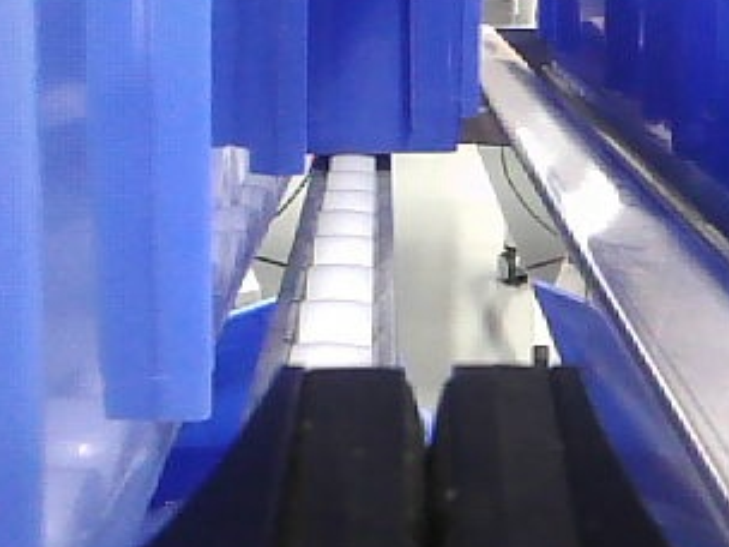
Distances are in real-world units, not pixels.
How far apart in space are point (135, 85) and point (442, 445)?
147 millimetres

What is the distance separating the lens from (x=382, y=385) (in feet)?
0.34

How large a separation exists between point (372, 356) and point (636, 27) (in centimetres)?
29.7

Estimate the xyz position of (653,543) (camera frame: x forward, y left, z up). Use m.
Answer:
(0.085, -0.020, -0.018)

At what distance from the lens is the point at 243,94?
424 millimetres

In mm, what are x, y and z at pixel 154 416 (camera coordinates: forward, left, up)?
(249, 43, -28)

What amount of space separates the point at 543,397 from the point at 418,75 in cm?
49.1

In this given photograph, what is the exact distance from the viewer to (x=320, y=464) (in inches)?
3.74

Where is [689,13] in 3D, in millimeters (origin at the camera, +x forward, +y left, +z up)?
(532, -150, 120)

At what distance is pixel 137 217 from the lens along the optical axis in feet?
0.77

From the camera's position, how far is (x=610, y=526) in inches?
3.45

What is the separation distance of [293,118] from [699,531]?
209 mm

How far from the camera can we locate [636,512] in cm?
8.9

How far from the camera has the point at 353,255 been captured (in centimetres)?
52.0

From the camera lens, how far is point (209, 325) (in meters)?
0.25

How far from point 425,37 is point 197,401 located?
360 mm

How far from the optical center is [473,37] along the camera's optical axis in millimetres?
586
